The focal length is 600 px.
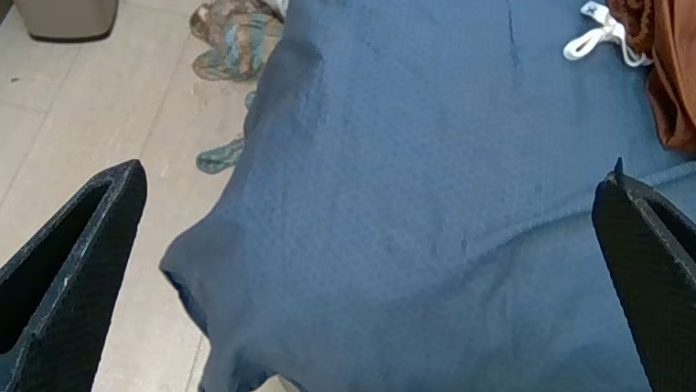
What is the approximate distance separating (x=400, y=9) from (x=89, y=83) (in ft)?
2.503

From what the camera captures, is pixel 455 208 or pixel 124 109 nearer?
pixel 455 208

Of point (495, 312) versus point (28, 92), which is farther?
point (28, 92)

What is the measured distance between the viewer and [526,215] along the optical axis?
41.2 cm

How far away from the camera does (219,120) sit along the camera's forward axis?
1.088 meters

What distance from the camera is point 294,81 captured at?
449 millimetres

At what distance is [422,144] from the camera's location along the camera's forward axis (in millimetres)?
422

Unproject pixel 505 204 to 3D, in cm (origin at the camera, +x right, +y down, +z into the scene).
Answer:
(10.8, 0.6, 41.2)

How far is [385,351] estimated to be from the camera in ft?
1.322

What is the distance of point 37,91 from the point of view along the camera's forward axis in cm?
100.0

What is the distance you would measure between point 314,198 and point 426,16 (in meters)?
0.179

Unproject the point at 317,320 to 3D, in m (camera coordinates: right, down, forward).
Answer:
(-0.021, 0.085, 0.403)

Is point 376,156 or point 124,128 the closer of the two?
point 376,156

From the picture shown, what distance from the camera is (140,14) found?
1.158 m

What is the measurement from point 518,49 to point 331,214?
0.202 m

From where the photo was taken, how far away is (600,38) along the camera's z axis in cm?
47.6

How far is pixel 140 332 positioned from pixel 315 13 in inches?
24.58

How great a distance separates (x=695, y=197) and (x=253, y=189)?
31.3cm

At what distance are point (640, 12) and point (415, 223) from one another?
27.2 cm

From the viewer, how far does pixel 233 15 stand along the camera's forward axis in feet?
3.808

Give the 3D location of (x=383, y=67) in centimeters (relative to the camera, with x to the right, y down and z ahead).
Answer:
(2.6, -9.6, 44.7)
